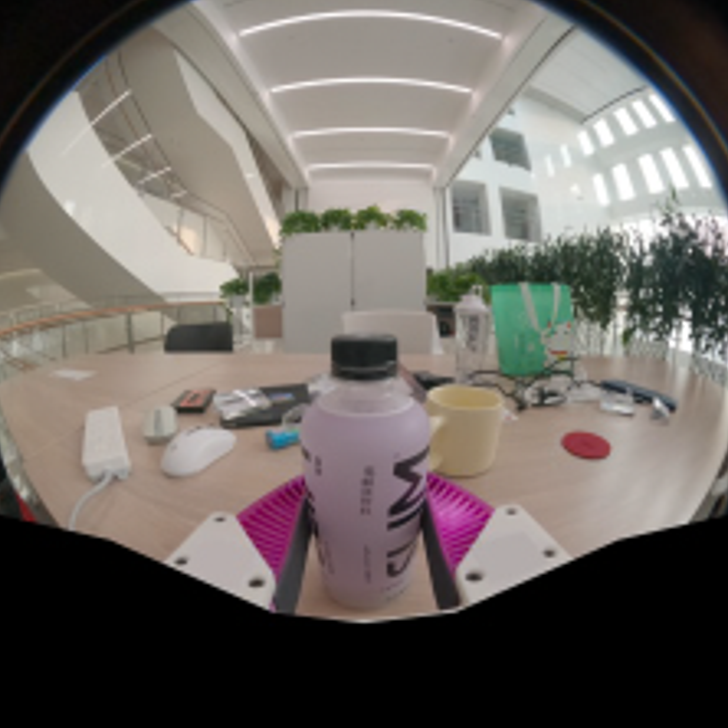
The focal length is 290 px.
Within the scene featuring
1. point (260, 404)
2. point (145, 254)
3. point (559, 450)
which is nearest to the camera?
point (559, 450)

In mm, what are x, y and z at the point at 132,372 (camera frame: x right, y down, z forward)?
(-844, 31, 785)

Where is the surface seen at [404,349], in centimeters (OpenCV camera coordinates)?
(17.2, -6.2, 119.6)

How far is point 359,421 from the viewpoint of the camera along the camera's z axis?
0.317ft

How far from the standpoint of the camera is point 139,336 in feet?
9.673

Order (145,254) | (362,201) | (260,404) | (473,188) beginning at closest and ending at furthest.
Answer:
1. (260,404)
2. (145,254)
3. (473,188)
4. (362,201)

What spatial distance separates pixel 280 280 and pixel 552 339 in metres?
3.065

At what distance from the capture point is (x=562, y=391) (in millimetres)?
504

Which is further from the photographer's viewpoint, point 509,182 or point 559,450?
point 509,182

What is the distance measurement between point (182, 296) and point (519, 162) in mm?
7627

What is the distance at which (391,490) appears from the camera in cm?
9.8

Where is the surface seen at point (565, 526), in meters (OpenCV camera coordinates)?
(0.185, 0.150, 0.178)

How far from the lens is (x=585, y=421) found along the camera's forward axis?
1.297 feet

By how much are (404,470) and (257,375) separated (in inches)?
28.91

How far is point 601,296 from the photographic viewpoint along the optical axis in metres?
2.150

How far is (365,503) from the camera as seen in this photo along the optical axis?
0.098 m

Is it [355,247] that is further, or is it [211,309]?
[211,309]

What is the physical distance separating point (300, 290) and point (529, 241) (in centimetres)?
520.6

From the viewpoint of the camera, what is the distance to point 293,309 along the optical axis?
306.2 centimetres

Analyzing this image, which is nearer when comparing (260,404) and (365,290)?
(260,404)

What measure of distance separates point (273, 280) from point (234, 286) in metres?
0.494

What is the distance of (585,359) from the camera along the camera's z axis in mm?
989

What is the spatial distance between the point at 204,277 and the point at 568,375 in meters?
5.276
